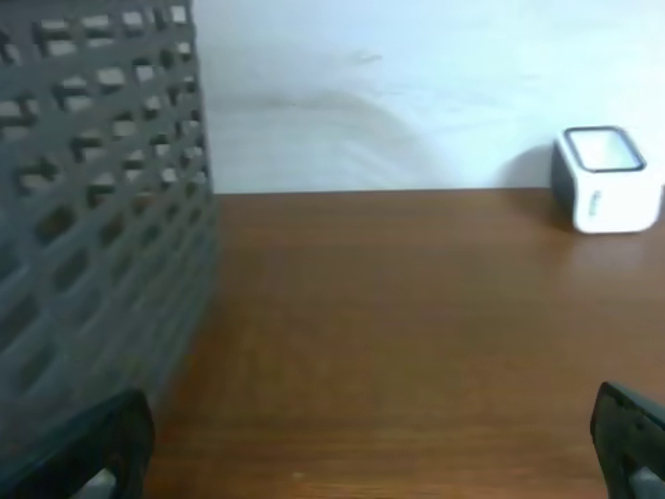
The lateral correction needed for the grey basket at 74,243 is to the left.
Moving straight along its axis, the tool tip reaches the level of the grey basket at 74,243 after 11 centimeters.
